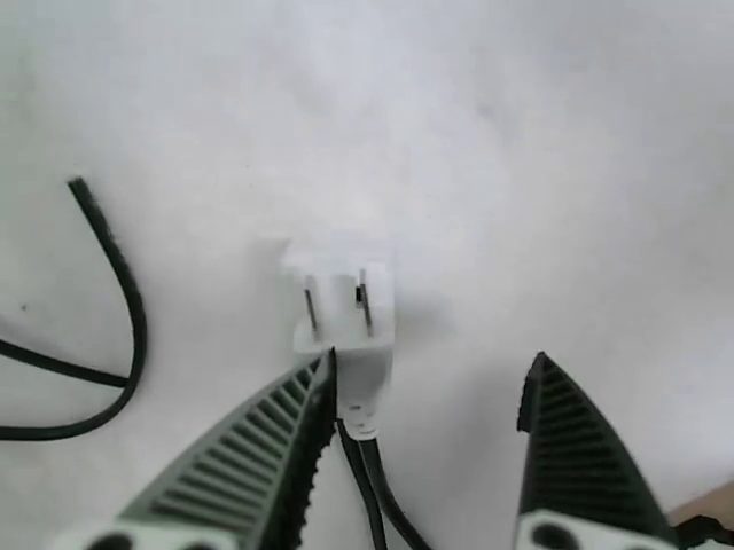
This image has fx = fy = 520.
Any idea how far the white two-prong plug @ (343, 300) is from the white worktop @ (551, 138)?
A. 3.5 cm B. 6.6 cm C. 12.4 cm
B
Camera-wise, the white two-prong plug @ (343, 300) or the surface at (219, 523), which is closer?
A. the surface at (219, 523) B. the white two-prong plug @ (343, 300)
A
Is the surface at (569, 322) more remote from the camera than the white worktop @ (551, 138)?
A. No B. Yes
B
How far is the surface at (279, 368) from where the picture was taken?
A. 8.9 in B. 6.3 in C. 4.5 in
B
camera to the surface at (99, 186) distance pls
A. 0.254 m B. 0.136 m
B
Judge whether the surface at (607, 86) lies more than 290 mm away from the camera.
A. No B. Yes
A
